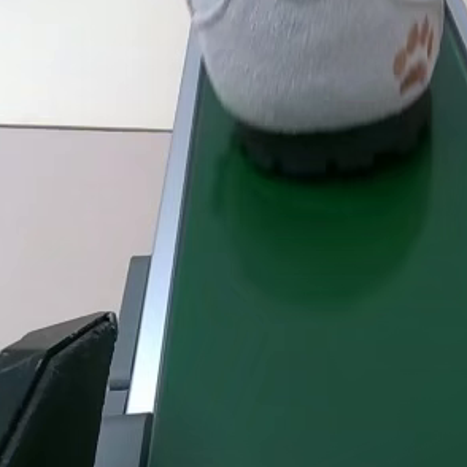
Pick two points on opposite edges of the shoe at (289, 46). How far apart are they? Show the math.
Real size ≈ 5.4 cm
Edge pixels: (200, 46), (437, 46)
Size in the image = 437 − 200 = 237 px
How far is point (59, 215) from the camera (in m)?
0.26
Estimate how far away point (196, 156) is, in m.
0.17
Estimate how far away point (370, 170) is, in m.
0.15
